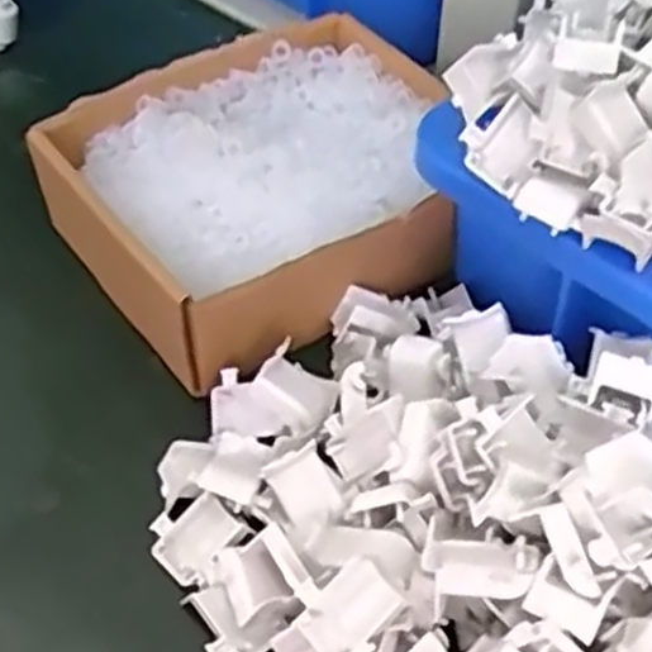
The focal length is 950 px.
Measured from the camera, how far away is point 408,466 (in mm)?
311

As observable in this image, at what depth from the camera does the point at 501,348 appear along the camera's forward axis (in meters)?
0.33

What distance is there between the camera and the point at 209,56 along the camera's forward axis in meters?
0.45

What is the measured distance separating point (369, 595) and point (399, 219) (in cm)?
16.1

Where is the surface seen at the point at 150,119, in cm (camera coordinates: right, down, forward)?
(-7.7, -9.0, 42.9)

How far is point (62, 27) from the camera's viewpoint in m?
0.60

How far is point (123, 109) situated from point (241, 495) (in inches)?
7.75

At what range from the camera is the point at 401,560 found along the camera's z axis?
298mm

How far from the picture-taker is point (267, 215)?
389 mm

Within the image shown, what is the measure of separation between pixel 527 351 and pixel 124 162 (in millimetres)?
197

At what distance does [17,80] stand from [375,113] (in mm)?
239

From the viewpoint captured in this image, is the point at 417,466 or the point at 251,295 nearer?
the point at 417,466

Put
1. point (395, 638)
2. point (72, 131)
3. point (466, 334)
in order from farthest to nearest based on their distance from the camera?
1. point (72, 131)
2. point (466, 334)
3. point (395, 638)

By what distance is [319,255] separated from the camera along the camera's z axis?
1.200ft

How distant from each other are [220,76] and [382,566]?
0.26 meters

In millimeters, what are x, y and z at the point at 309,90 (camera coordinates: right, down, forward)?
(-8, -109, 459)

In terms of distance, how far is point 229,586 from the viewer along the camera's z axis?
0.30 meters

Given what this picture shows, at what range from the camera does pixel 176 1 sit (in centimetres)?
60.1

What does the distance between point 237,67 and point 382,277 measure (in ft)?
0.44

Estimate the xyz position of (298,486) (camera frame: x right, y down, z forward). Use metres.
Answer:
(-0.010, 0.055, 0.323)

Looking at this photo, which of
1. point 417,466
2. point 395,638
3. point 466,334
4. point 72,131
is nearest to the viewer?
point 395,638

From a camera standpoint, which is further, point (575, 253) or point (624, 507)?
point (575, 253)

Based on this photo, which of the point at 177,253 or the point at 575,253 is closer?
the point at 575,253
